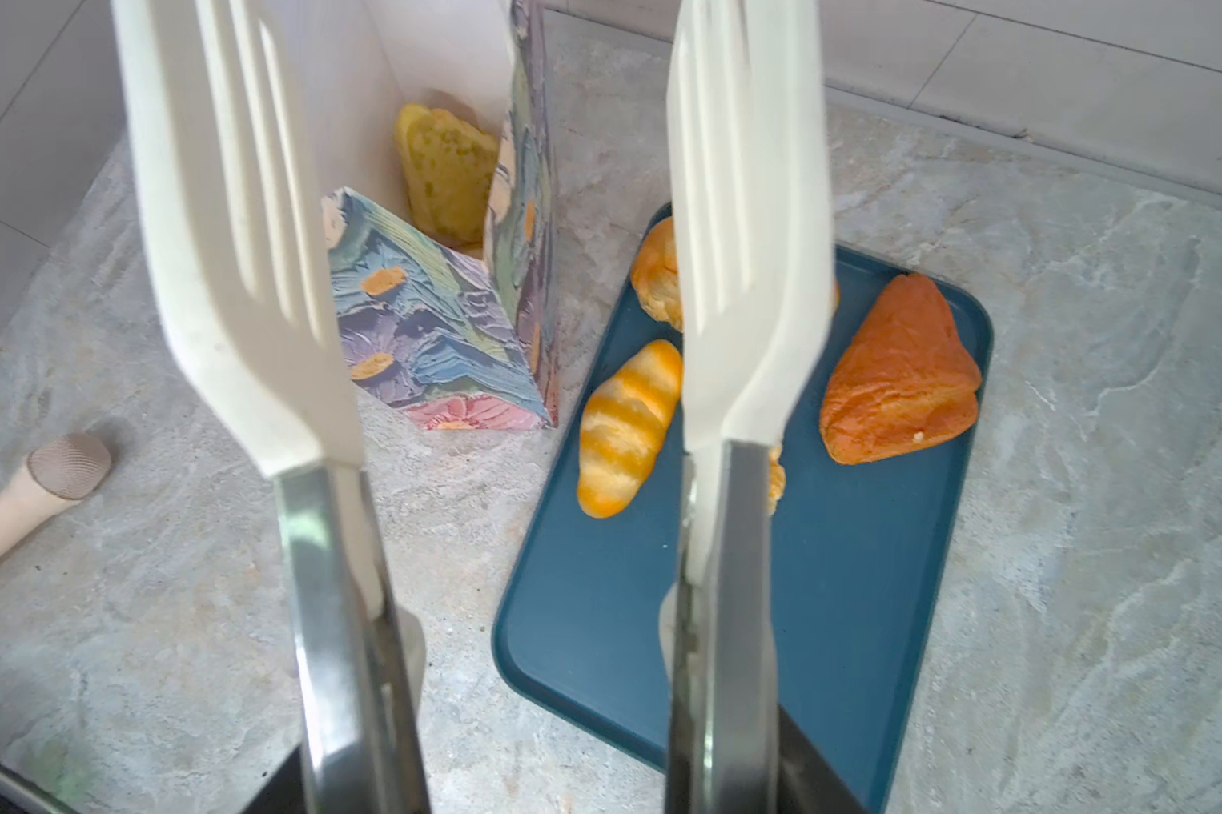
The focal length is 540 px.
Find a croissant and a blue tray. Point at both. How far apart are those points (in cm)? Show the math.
Croissant: at (630, 409), depth ~ 38.1 cm
Blue tray: at (866, 523), depth ~ 38.5 cm
Difference in the image plane ~ 18.6 cm
Depth difference = 38.5 - 38.1 = 0.4 cm
Distance = sqrt(difference in the image plane**2 + depth difference**2) = sqrt(18.6**2 + 0.4**2) = 18.6 cm
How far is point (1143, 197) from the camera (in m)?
0.434
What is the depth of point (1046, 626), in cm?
36.6
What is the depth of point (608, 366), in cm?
42.8
